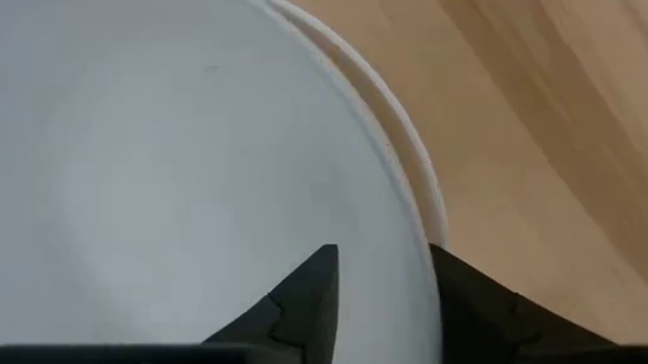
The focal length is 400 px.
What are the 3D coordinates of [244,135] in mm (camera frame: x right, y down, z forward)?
(-31, -18, 159)

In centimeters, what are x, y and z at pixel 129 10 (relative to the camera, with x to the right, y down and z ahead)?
(-6.9, -6.1, 14.8)

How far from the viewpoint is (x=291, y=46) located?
0.14 meters

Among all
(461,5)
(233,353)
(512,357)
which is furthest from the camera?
(461,5)

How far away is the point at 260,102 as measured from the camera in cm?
15.3

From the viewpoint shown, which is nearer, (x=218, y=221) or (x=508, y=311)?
(x=508, y=311)

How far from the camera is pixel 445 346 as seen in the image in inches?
3.34

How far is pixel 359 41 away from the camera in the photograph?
0.16 metres

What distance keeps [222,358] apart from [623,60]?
0.17m

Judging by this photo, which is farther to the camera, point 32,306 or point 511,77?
point 32,306

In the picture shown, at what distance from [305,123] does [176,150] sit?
56 mm

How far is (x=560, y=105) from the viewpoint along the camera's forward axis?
150mm

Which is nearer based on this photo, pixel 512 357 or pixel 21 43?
pixel 512 357

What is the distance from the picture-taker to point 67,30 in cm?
15.5

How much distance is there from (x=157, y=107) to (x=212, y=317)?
0.297ft

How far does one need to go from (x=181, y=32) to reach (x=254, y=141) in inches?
1.82

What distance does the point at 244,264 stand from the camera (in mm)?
171

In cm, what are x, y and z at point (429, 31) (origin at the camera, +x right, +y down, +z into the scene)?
(4.1, -5.8, 15.4)

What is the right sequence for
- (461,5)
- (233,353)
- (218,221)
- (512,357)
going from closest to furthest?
(233,353)
(512,357)
(461,5)
(218,221)

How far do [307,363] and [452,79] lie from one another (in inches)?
5.03

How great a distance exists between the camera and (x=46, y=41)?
6.21 inches

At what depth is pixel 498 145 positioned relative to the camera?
0.16m

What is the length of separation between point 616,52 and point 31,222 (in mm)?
245
